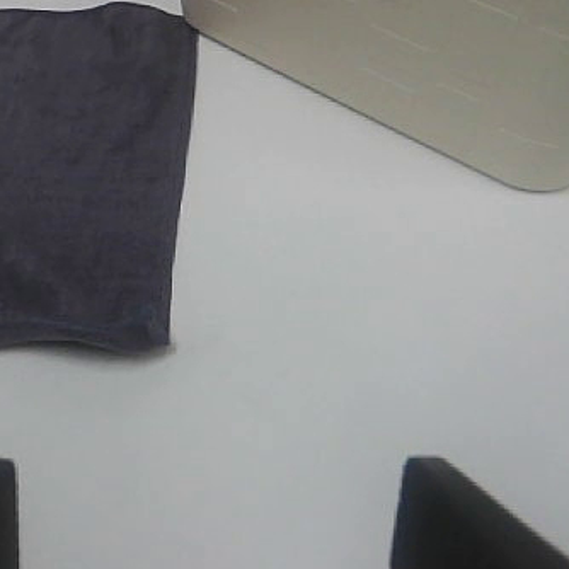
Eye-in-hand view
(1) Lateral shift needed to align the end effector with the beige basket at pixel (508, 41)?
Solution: 168 millimeters right
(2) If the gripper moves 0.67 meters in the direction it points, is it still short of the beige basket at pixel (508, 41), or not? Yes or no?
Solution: no
